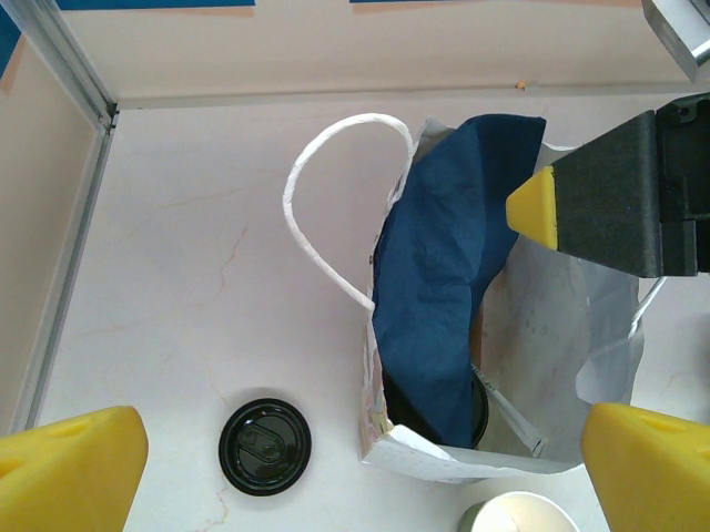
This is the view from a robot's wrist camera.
Question: If the loose black lid and the takeout coffee swapped places, on which side of the takeout coffee would the loose black lid then be in the image, right or left?
Answer: right

Question: If this photo were flipped left-to-right, would the loose black lid be to the left or right of the lidless cup?
Answer: right

Question: Which way should the gripper move sideways to back away from the lidless cup, right or left, from the camera's view?
Answer: left

Question: Laying a cloth over one half of the frame, right or left, which half leaves the takeout coffee covered?
Answer: right

